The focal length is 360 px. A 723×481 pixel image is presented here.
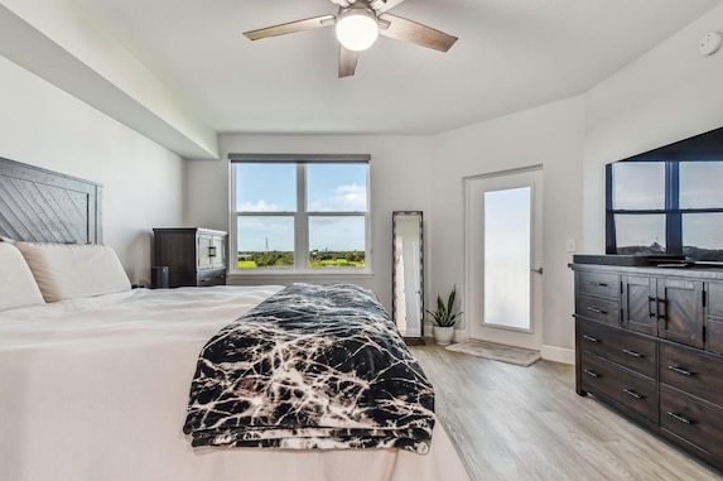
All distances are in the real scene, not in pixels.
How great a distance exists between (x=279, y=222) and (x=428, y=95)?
2315 mm

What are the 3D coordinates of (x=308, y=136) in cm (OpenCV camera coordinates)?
(-65, -127, 445)

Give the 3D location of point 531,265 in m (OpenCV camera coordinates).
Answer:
(1.77, 0.26, 3.85)

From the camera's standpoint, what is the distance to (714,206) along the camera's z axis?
6.47 feet

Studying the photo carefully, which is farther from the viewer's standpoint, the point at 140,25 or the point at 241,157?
the point at 241,157

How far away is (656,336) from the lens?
208 centimetres

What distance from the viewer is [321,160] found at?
14.6 feet

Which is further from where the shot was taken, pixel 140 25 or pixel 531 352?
pixel 531 352

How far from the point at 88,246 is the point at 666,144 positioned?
385 centimetres

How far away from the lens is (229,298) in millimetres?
2127

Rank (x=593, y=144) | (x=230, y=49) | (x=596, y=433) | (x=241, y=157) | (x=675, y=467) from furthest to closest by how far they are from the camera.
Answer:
(x=241, y=157) → (x=593, y=144) → (x=230, y=49) → (x=596, y=433) → (x=675, y=467)

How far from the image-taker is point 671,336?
1988 mm

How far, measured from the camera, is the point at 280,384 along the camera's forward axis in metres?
1.12

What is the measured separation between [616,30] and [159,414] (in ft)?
10.5

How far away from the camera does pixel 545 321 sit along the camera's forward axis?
146 inches

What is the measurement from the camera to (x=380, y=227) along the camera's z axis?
4.52 metres

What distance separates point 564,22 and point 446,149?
86.4 inches

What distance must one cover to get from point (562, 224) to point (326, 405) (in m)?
3.29

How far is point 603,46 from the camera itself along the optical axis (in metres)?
2.56

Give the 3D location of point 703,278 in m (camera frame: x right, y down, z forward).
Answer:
(1.65, 0.18, 1.80)

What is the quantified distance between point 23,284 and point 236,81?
208 cm

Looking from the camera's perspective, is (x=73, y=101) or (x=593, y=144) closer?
(x=73, y=101)

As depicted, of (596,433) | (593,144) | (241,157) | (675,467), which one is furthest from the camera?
(241,157)
